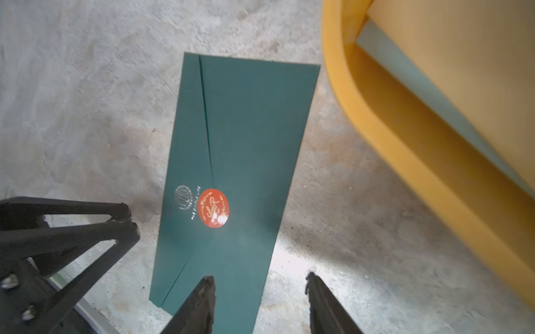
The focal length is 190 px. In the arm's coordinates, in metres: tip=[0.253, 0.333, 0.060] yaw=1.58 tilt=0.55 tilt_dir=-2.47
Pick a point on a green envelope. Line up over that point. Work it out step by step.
Green envelope: pixel (244, 103)
Where the gripper would land: (283, 247)
Gap right in the image ~ -0.031 m
Gap up in the image ~ 0.100 m
Image right, in the arm's axes = (cos(yaw), sin(yaw)) = (cos(1.58), sin(1.58)) = (-0.009, 1.000)
Image up, in the arm's axes = (-sin(yaw), cos(yaw)) = (-1.000, -0.009)
Move = gap right * image right + gap up * image up = -0.031 * (-0.009, 1.000) + 0.100 * (-1.000, -0.009) = (-0.100, -0.032) m
Target = tip + move = (0.253, 0.333) + (-0.100, -0.032) = (0.153, 0.301) m
Distance to move = sqrt((-0.100)**2 + (-0.032)**2) = 0.105 m
Lined up already (within 0.02 m)? 0.105 >= 0.02, so no
